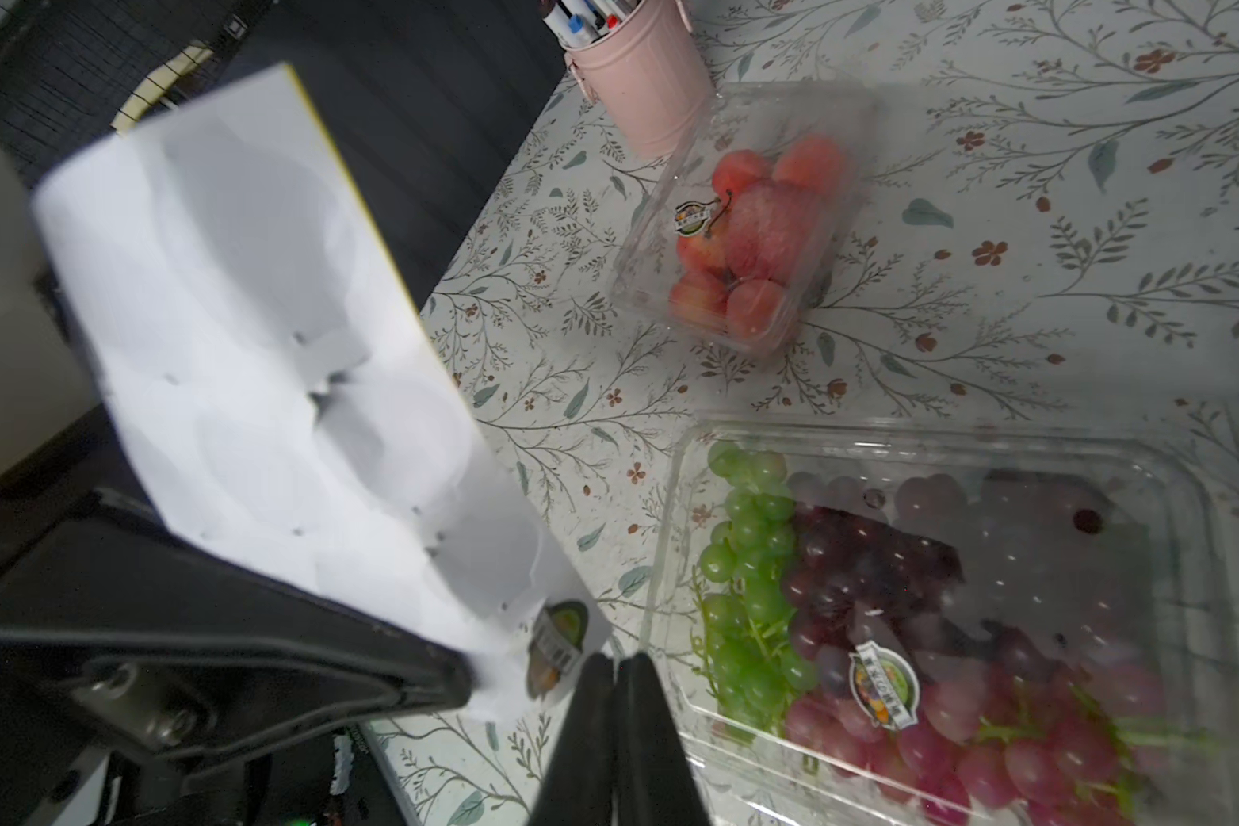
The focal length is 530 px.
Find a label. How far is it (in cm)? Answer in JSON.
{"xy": [883, 680], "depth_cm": 17.8}
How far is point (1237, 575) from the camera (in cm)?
20.9
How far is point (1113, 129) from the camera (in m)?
0.296
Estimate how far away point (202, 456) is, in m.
0.079
